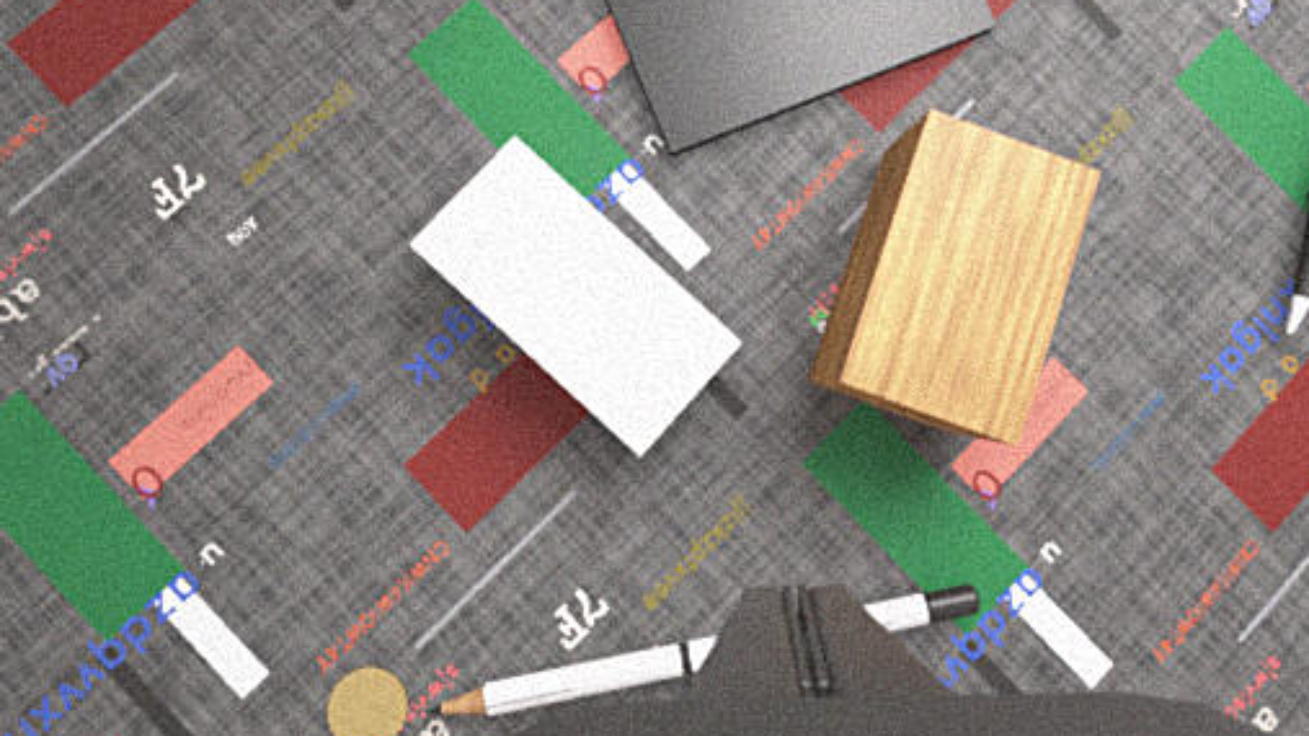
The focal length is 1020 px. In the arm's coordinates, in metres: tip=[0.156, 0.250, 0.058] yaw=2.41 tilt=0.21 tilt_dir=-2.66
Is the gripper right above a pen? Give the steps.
Pen: pixel (680, 659)
Going straight down, the gripper lands at: (713, 485)
Error right in the image ≈ -0.010 m
Error up in the image ≈ -0.043 m
Image right, in the arm's axes = (cos(yaw), sin(yaw)) = (cos(2.41), sin(2.41)) = (-0.744, 0.668)
Image up, in the arm's axes = (-sin(yaw), cos(yaw)) = (-0.668, -0.744)
Move = error right × image right + error up × image up = -0.010 × (-0.744, 0.668) + (-0.043) × (-0.668, -0.744) = (0.036, 0.025) m
Target = tip + move = (0.156, 0.250) + (0.036, 0.025) = (0.192, 0.275) m
Distance to move = √(0.036² + 0.025²) = 0.044 m
Lined up (within 0.02 m)? 0.044 ≥ 0.02, so no
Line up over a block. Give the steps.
Block: pixel (577, 295)
Going straight down, the gripper lands at: (713, 485)
Error right in the image ≈ -0.036 m
Error up in the image ≈ 0.050 m
Image right, in the arm's axes = (cos(yaw), sin(yaw)) = (cos(2.41), sin(2.41)) = (-0.744, 0.668)
Image up, in the arm's axes = (-sin(yaw), cos(yaw)) = (-0.668, -0.744)
Move = error right × image right + error up × image up = -0.036 × (-0.744, 0.668) + 0.050 × (-0.668, -0.744) = (-0.007, -0.061) m
Target = tip + move = (0.156, 0.250) + (-0.007, -0.061) = (0.149, 0.189) m
Distance to move = √((-0.007)² + (-0.061)²) = 0.061 m
Lined up to begin with (within 0.02 m)? 0.061 ≥ 0.02, so no
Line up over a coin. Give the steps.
Coin: pixel (367, 708)
Going straight down, the gripper lands at: (713, 485)
Error right in the image ≈ -0.090 m
Error up in the image ≈ -0.053 m
Image right, in the arm's axes = (cos(yaw), sin(yaw)) = (cos(2.41), sin(2.41)) = (-0.744, 0.668)
Image up, in the arm's axes = (-sin(yaw), cos(yaw)) = (-0.668, -0.744)
Move = error right × image right + error up × image up = -0.090 × (-0.744, 0.668) + (-0.053) × (-0.668, -0.744) = (0.102, -0.021) m
Target = tip + move = (0.156, 0.250) + (0.102, -0.021) = (0.258, 0.229) m
Distance to move = √(0.102² + (-0.021)²) = 0.104 m
Lined up to begin with (within 0.02 m)? 0.104 ≥ 0.02, so no
